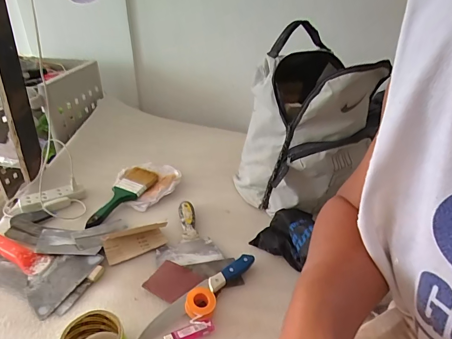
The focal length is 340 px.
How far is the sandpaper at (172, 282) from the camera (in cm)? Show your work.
Edge pixels: (188, 268), (159, 298)
Physical span parallel to the image plane: about 7.4 cm
Apparent span = sqrt((188 - 159)^2 + (298 - 268)^2) = 42 px
Distance = focal length * physical span / apparent span = 340 * 7.4 / 42 = 59.9 cm
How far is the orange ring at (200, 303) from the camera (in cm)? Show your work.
Edge pixels: (201, 286), (201, 320)
Physical span parallel to the image plane: about 5.6 cm
Apparent span = 320 - 286 = 34 px
Distance = focal length * physical span / apparent span = 340 * 5.6 / 34 = 56.0 cm
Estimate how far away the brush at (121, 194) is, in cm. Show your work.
Edge pixels: (85, 228), (155, 172)
Physical span parallel to the image plane: about 21.2 cm
Apparent span = sqrt((155 - 85)^2 + (228 - 172)^2) = 90 px
Distance = focal length * physical span / apparent span = 340 * 21.2 / 90 = 80.1 cm
